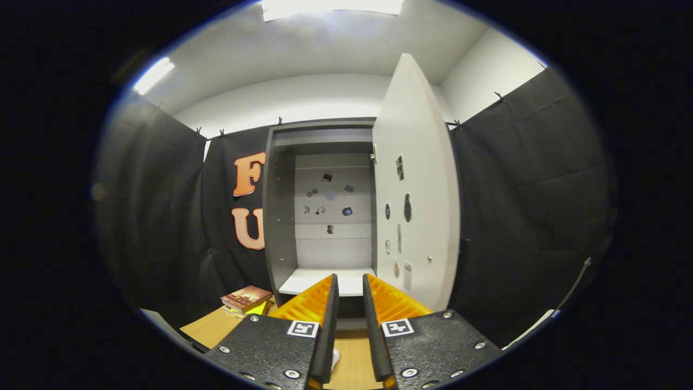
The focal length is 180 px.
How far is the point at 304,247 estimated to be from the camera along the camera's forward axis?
29.75 inches

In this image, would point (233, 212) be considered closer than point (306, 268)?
No

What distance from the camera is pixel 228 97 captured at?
1.19 m

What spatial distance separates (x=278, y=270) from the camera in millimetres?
518

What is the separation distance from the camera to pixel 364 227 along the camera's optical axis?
2.547ft

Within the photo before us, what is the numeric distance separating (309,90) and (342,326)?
1795 mm

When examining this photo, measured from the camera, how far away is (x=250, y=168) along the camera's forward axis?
0.96 m

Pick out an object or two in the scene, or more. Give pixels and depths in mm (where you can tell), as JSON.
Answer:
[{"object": "open shoe cabinet", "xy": [325, 212], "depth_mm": 778}, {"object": "wooden floor", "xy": [216, 327]}, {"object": "bare shelf", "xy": [306, 281], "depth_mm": 578}]

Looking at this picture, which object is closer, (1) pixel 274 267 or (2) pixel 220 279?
(1) pixel 274 267

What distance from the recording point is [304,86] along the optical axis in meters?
1.21

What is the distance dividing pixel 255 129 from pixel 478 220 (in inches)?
62.47

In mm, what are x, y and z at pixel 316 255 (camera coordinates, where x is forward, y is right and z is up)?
(756, -160, -275)

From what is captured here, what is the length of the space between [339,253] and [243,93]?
6.118 feet

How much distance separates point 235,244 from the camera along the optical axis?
36.52 inches

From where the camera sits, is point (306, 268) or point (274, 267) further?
point (306, 268)

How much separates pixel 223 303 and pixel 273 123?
50.39 inches

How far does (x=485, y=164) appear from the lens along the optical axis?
812 mm

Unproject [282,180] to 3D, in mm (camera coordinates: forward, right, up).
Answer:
(618, -256, 93)
